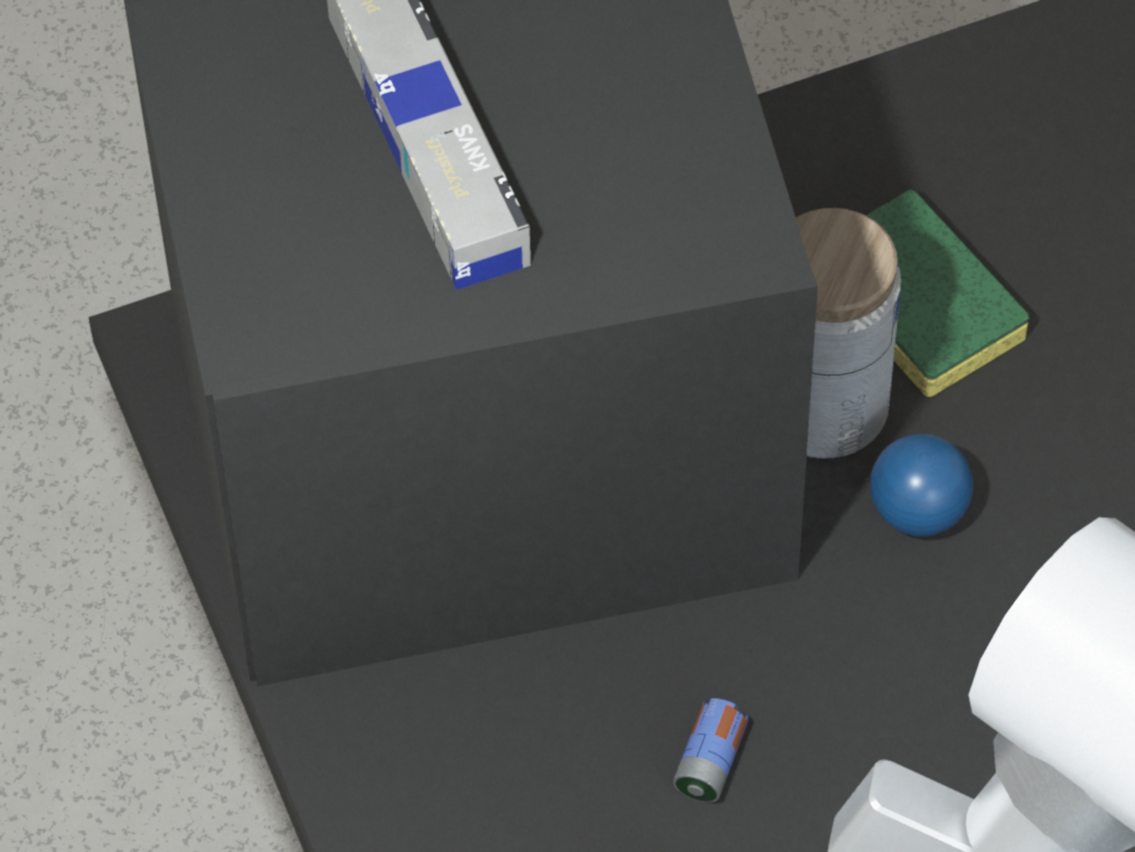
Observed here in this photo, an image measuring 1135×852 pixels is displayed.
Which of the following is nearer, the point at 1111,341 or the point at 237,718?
the point at 1111,341

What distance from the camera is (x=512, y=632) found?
2.256m

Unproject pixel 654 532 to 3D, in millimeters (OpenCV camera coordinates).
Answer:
(46, 57, 2201)

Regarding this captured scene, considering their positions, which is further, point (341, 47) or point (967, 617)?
point (967, 617)

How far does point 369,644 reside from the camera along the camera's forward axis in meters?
2.233

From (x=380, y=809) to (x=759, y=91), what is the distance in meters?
1.147

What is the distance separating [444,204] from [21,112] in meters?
1.254

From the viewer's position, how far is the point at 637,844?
7.181 ft

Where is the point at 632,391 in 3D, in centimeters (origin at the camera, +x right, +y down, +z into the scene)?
(3.3, -1.7, 208.1)

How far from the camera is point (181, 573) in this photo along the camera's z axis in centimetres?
298.7

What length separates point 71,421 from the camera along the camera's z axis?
10.037 feet

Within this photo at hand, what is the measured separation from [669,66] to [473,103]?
0.338ft

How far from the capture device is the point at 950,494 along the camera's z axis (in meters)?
2.251

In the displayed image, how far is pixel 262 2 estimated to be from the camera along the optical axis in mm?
2142

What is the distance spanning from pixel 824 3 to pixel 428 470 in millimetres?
1249

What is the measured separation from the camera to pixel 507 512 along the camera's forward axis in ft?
7.058

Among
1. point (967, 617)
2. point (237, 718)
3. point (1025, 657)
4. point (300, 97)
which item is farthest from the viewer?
point (237, 718)
